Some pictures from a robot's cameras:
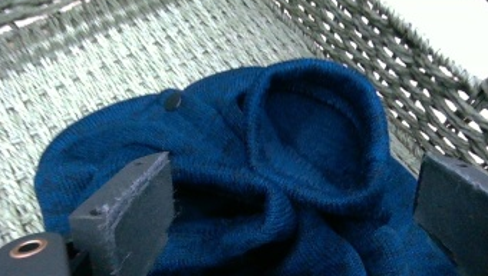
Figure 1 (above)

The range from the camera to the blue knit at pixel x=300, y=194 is 121 mm.
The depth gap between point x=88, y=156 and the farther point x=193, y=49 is 60 mm.
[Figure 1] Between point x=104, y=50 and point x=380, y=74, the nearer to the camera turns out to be point x=380, y=74.
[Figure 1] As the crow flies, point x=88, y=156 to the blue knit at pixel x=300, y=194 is 102 mm.
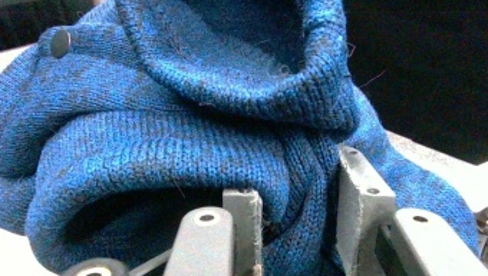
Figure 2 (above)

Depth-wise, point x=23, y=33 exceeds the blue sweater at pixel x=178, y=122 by 1574 mm.
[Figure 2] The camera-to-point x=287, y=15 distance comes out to 102 mm.
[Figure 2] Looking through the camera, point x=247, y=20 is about 106 mm away.
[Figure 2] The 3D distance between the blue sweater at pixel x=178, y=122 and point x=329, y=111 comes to 40 mm.
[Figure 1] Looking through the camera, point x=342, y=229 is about 123 mm away.
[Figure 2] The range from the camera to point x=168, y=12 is 95 mm.
